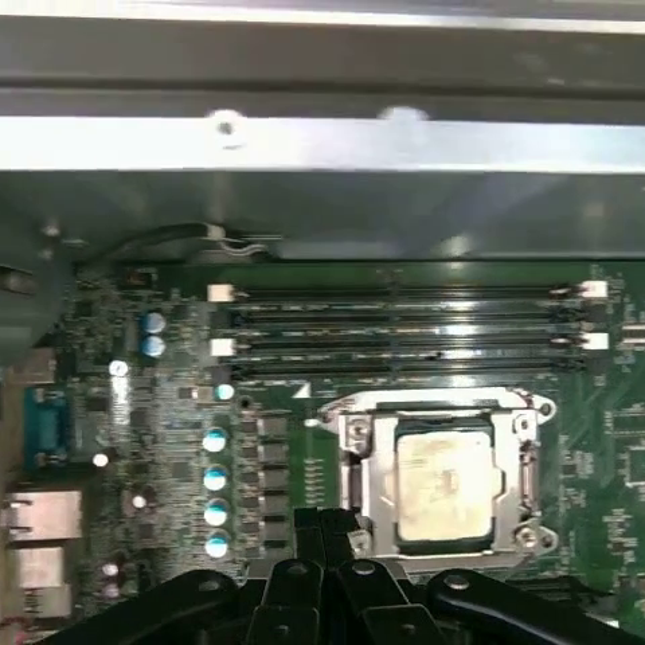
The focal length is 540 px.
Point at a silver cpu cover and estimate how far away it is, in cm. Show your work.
Pixel: (449, 484)
Endpoints: (341, 483), (537, 476)
Size in pixels = √((537 − 341)² + (483 − 476)²) = 196 px
Physical size ≈ 8.1 cm
Depth = focal length × physical size / size in pixels = 540 × 8.1 / 196 = 22.3 cm
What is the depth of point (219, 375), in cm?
19.8
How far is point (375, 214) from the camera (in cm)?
15.0
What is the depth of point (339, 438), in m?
0.216
